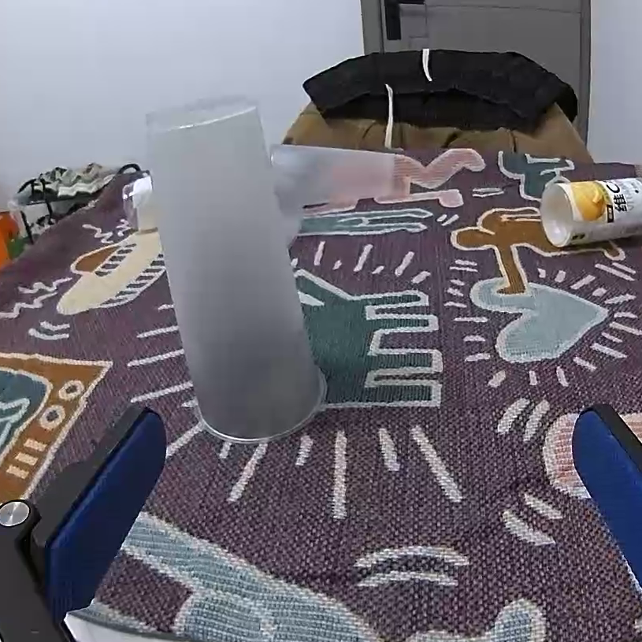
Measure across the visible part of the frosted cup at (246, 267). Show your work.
Actual span ≈ 6.6 cm
Edge pixels: (169, 286), (289, 257)
Span in pixels = √((289 - 169)² + (286 - 257)²) = 123 px
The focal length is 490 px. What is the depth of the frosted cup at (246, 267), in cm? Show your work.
Distance = focal length × actual span / span in pixels = 490 × 6.6 / 123 = 26.3 cm
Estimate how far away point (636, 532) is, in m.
0.07
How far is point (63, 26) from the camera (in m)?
1.68
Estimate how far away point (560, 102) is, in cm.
74.6
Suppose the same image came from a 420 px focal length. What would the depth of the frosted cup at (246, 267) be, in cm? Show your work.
Distance = focal length × actual span / span in pixels = 420 × 6.6 / 123 = 22.5 cm
